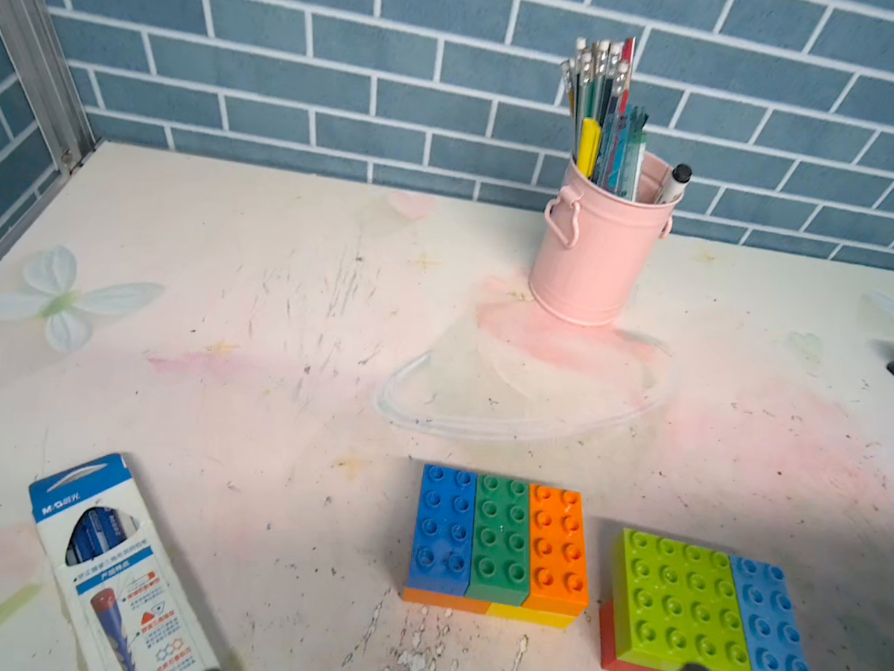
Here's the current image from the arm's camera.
1. I'm wondering how far the green brick at pixel column 499, row 582 is from the orange brick at pixel column 558, row 594. (in cm) A rough figure will do.
Somewhere around 3 cm.
2. Quick check: the green brick at pixel column 499, row 582 wider than 7 cm?
No
3. The orange brick at pixel column 558, row 594 width in cm? A rough figure will do.
3 cm, roughly.
4. How far from the camera would you say the orange brick at pixel column 558, row 594 is in cm? A rough figure will do.
Roughly 26 cm.
5. Work out how far the green brick at pixel column 499, row 582 is from the camera's viewpoint. (in cm) A rough figure will do.
The camera is 26 cm from the green brick at pixel column 499, row 582.
